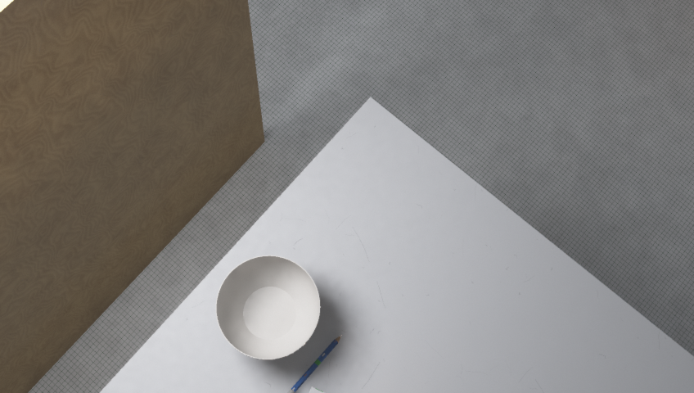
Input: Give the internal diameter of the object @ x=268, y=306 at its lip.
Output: Approx. 13 cm.
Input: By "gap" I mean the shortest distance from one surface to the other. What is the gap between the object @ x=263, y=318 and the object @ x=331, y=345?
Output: Approx. 4 cm.
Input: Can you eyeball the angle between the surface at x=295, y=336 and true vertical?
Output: Approx. 43°.
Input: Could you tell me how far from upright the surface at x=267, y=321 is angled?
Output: Approx. 90°.
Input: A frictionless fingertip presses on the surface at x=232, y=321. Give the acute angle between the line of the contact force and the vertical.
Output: Approx. 50°.
